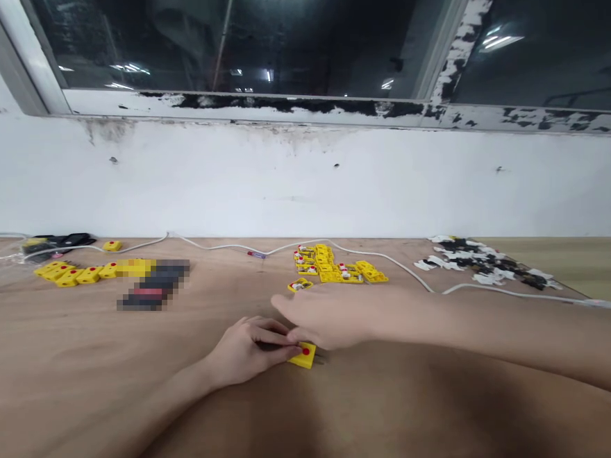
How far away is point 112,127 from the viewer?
45.0 cm

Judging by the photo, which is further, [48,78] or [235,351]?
[48,78]

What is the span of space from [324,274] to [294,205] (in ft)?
0.930

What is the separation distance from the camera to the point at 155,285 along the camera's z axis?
0.422m

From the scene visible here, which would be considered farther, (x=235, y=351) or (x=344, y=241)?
(x=344, y=241)

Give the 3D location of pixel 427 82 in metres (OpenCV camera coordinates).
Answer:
(0.293, -0.474, 0.572)

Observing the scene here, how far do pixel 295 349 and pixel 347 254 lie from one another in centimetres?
36.8

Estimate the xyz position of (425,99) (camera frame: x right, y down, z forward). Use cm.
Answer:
(28.8, -42.1, 57.4)

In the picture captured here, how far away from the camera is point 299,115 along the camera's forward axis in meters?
0.537

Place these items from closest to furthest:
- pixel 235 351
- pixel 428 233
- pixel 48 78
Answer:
pixel 235 351, pixel 48 78, pixel 428 233

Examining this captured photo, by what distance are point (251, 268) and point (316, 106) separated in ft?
1.794

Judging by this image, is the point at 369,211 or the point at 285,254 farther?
the point at 369,211

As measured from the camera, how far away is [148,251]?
58.1 cm

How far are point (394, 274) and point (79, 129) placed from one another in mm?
871

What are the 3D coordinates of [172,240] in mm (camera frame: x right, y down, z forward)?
(-422, 46, 648)

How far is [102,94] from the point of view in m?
0.440

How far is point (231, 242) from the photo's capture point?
0.677 metres

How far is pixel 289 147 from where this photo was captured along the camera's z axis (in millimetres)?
547

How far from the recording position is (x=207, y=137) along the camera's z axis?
1.632 feet

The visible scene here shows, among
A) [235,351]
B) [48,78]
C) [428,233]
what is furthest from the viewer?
[428,233]

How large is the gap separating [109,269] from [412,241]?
866 millimetres

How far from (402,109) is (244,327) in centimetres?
71.5

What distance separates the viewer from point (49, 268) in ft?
1.481
